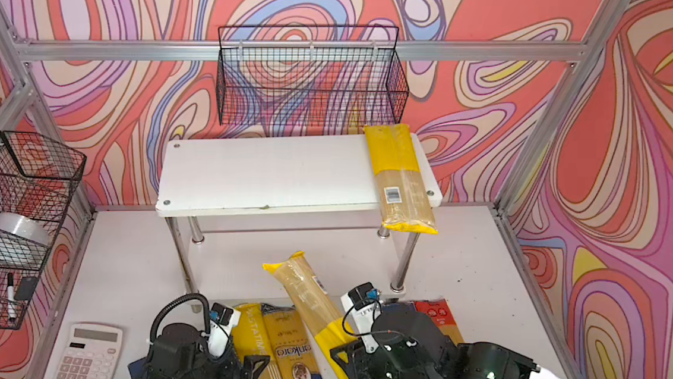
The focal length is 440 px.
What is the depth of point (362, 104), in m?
1.055
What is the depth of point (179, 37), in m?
0.926
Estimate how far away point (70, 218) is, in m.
1.202
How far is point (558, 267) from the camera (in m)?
1.047
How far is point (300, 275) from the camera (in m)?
0.737
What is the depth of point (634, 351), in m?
0.829
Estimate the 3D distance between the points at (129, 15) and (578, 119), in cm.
101.0
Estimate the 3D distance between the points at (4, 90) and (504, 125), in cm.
115.8
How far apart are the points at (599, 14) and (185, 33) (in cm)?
84.7
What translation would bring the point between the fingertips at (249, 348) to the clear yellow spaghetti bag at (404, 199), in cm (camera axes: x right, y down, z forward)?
26.6, -27.7, -12.0
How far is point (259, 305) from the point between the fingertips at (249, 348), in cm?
17.1
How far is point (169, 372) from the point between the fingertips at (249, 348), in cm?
22.2
